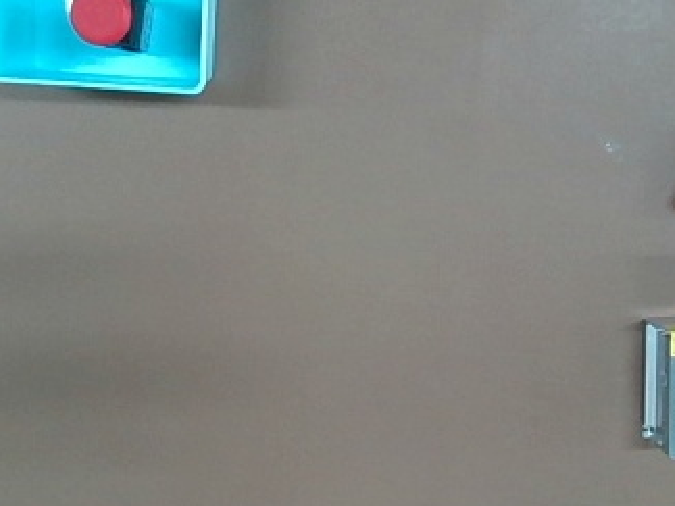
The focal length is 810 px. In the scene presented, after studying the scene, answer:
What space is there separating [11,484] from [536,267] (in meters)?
0.443

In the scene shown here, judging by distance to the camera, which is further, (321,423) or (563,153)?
(321,423)

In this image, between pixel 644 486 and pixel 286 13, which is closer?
pixel 286 13

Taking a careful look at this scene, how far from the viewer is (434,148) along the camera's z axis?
23.16 inches

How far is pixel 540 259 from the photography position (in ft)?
1.981

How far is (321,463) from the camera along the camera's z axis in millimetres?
635

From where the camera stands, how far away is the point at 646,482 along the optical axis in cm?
63.8

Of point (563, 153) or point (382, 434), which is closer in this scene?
point (563, 153)

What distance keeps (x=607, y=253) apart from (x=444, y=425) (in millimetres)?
181

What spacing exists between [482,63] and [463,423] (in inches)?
10.76

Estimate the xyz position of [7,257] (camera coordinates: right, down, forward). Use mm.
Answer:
(-248, 3, 604)

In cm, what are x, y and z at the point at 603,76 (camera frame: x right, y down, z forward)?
(19.1, -12.7, 57.8)

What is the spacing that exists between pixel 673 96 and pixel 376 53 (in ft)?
0.715

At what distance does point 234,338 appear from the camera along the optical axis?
0.616m

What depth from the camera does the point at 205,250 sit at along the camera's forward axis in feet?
1.979

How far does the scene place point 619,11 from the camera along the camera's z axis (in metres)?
0.569

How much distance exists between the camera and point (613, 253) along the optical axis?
60.3 centimetres

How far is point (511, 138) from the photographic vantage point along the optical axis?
587 mm

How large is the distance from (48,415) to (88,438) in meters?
0.035

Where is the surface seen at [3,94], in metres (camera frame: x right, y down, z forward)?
(-0.242, -0.115, 0.581)

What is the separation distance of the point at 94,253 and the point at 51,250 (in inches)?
1.29
